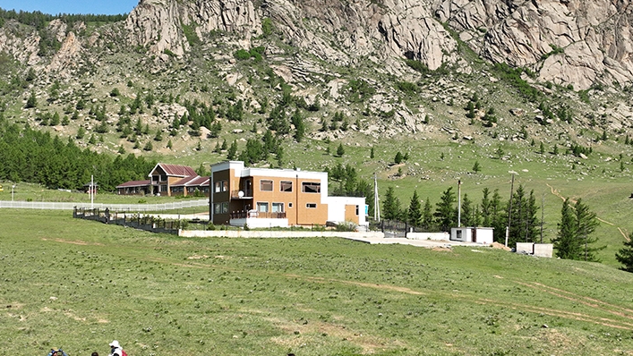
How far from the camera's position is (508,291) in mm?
46024

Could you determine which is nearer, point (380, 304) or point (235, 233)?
point (380, 304)

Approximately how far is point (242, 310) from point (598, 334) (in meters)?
21.5

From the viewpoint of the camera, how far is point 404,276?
162 ft

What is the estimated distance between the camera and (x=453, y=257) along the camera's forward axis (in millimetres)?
63090

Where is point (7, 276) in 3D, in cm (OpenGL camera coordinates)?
(-2095, -689, -4135)

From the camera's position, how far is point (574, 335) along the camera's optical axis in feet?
107

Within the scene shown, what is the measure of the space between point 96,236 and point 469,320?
47.8 meters

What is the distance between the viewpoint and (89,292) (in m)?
38.1

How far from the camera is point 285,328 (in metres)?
32.0

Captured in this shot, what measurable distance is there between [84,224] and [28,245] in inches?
982

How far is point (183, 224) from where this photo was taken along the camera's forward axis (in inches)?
3002

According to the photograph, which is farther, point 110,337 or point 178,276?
point 178,276

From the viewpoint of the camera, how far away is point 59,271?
147ft

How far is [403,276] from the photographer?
49.2 meters

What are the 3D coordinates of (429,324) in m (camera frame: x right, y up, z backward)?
(6.78, -8.82, -34.11)

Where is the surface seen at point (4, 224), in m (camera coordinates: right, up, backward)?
(-38.78, -6.05, -76.48)

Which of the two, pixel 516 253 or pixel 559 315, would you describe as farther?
pixel 516 253

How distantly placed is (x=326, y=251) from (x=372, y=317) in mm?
26317

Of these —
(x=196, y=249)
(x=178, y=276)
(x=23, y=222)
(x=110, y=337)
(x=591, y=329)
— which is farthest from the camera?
(x=23, y=222)

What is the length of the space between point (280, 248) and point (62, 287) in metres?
27.0

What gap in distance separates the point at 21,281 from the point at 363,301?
22.7 m

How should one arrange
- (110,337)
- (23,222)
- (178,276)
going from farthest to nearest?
(23,222), (178,276), (110,337)
